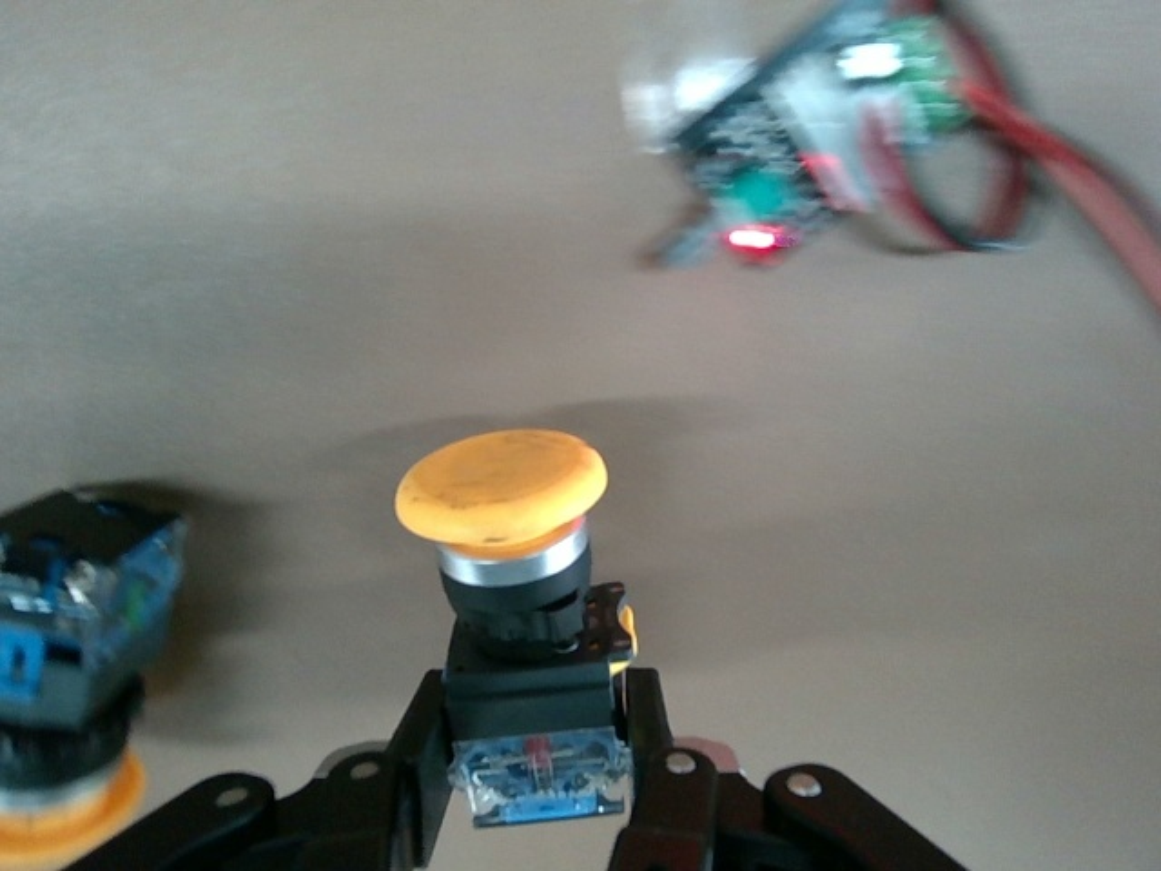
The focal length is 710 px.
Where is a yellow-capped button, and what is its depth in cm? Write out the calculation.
Position in the image: (501, 494)
Opposite edges: (396, 494), (601, 494)
Size in pixels = 601 − 396 = 205 px
Real size ≈ 3.7 cm
Depth = focal length × real size ÷ size in pixels = 710 × 3.7 ÷ 205 = 12.8 cm
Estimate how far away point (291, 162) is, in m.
0.15
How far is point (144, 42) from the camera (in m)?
0.14
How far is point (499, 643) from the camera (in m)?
0.13
